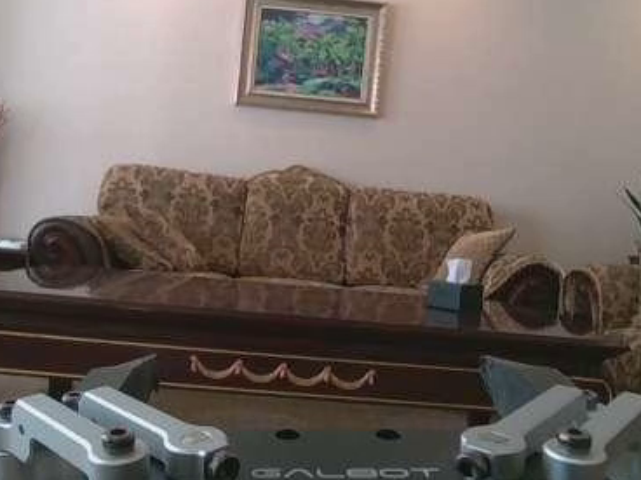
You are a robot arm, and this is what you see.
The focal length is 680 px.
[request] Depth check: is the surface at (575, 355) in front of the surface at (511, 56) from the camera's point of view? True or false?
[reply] True
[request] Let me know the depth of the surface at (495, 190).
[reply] Approximately 3.84 m.
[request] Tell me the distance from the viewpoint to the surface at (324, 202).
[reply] Depth: 3.50 m.
